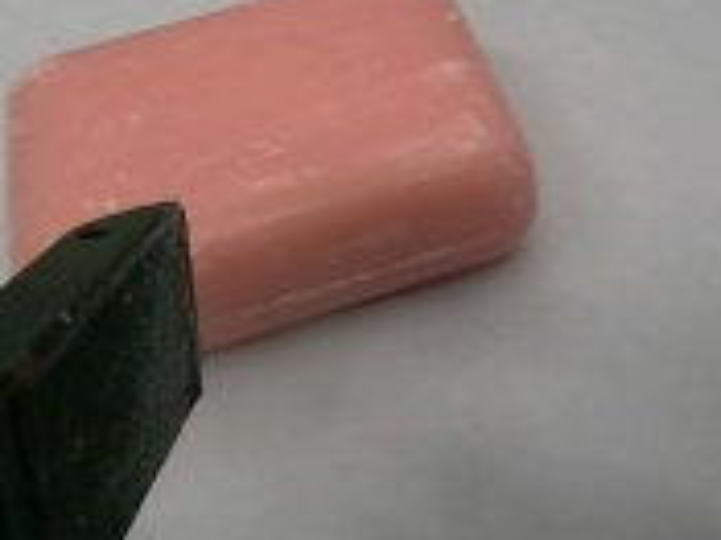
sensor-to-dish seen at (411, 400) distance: Dish not visible
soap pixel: (269, 150)
